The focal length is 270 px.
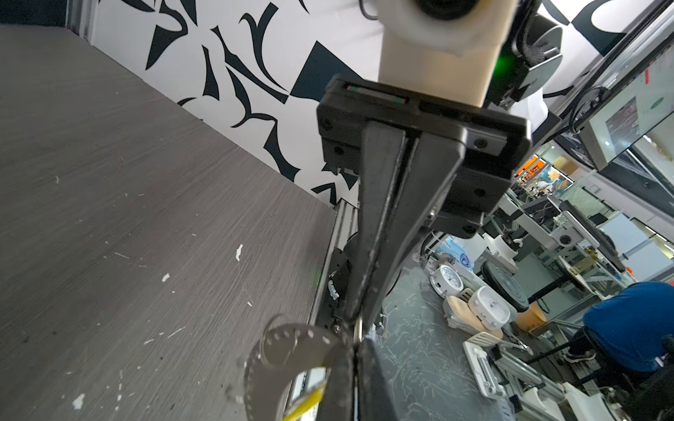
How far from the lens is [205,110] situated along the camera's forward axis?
2.363 ft

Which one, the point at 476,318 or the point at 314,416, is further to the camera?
the point at 476,318

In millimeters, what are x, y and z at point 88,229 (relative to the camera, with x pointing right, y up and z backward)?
(-313, -22, -359)

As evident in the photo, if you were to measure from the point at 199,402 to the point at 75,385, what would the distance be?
0.11 meters

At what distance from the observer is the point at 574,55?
534mm

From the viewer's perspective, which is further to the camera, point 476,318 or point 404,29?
point 476,318

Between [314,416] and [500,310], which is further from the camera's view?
[500,310]

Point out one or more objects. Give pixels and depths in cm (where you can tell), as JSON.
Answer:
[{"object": "yellow key", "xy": [299, 407], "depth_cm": 11.7}, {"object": "thin silver keyring", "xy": [285, 341]}]

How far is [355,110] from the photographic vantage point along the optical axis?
4.73 inches

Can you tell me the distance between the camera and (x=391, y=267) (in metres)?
0.10

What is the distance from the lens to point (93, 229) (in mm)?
363

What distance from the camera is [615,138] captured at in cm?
55.0

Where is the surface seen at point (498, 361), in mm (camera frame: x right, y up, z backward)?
(397, -345, -633)

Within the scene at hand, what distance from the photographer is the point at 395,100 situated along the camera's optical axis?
0.12 metres

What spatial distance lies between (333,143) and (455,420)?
1.772 ft

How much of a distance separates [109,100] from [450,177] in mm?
669

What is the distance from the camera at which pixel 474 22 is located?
0.07 m

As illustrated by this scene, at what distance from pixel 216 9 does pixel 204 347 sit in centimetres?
64.8
